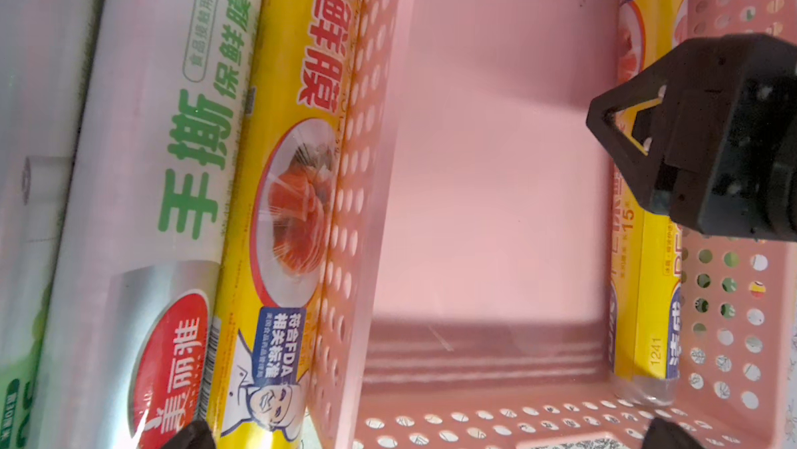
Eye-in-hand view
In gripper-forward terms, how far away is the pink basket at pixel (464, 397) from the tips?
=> 0.100 m
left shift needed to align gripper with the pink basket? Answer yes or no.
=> no
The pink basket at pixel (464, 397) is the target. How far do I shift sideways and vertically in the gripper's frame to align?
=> right: 0.013 m, then down: 0.115 m
